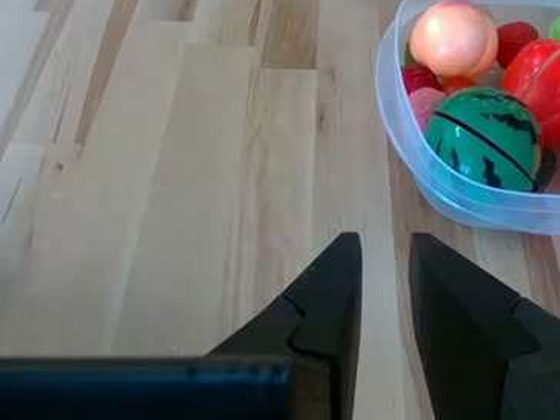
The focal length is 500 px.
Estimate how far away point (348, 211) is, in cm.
27.5
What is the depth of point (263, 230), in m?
0.265
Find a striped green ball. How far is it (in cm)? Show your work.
Position in the image: (483, 143)
Opposite edges: (429, 121), (541, 149)
Apparent span = √((541 − 429)² + (149 − 121)²) = 115 px
Physical span ≈ 5.7 cm
Depth = focal length × physical span / apparent span = 500 × 5.7 / 115 = 24.8 cm
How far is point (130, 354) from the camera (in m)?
0.226
